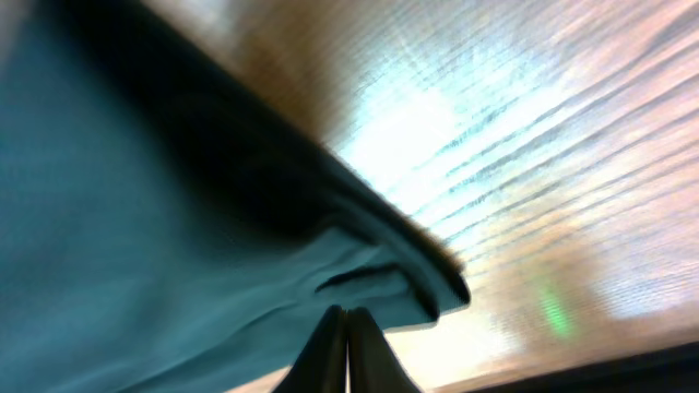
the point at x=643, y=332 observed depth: 189 mm
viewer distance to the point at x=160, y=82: 93 mm
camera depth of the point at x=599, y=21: 85 mm
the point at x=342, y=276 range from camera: 146 mm
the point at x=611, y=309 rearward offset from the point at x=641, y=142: 66 mm
